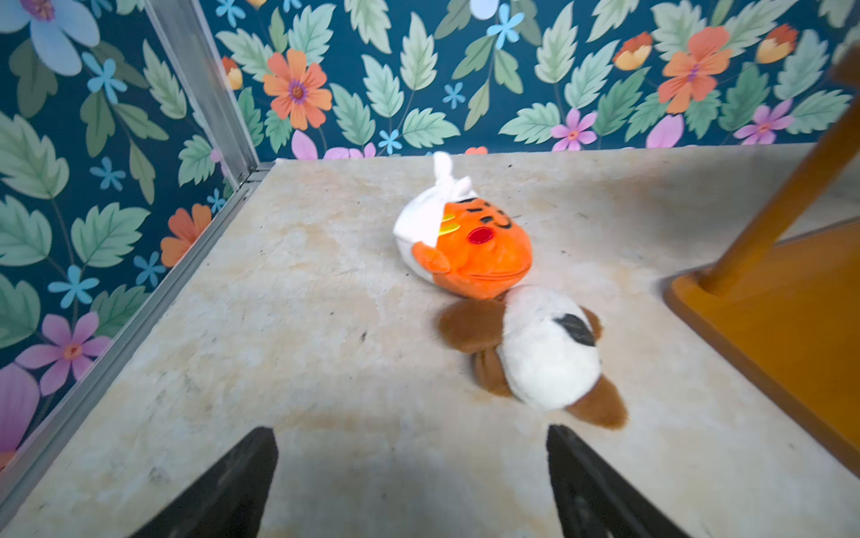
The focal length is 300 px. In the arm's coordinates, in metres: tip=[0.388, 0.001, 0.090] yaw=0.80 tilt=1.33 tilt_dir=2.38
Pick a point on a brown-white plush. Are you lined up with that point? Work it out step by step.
Brown-white plush: pixel (530, 335)
Where the gripper would land, going straight down: (424, 514)
Gap right in the picture ≈ 0.064 m
Gap up in the picture ≈ 0.070 m
Picture right, in the arm's axes = (cos(yaw), sin(yaw)) = (cos(0.80), sin(0.80)) = (0.697, 0.717)
Picture up, in the arm's axes = (-sin(yaw), cos(yaw)) = (-0.717, 0.697)
Move = gap right × picture right + gap up × picture up = 0.064 × (0.697, 0.717) + 0.070 × (-0.717, 0.697) = (-0.006, 0.095) m
Goal = tip + move = (0.388, 0.001) + (-0.006, 0.095) = (0.382, 0.096) m
Length of the move = √((-0.006)² + 0.095²) = 0.095 m
Lined up (within 0.02 m)? 0.095 ≥ 0.02, so no
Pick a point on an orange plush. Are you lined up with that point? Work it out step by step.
Orange plush: pixel (464, 245)
Where the gripper would land, going straight down: (424, 514)
Gap right in the picture ≈ 0.032 m
Gap up in the picture ≈ 0.124 m
Picture right, in the arm's axes = (cos(yaw), sin(yaw)) = (cos(0.80), sin(0.80)) = (0.697, 0.717)
Picture up, in the arm's axes = (-sin(yaw), cos(yaw)) = (-0.717, 0.697)
Move = gap right × picture right + gap up × picture up = 0.032 × (0.697, 0.717) + 0.124 × (-0.717, 0.697) = (-0.067, 0.109) m
Goal = tip + move = (0.388, 0.001) + (-0.067, 0.109) = (0.321, 0.110) m
Length of the move = √((-0.067)² + 0.109²) = 0.128 m
Lined up (within 0.02 m)? 0.128 ≥ 0.02, so no
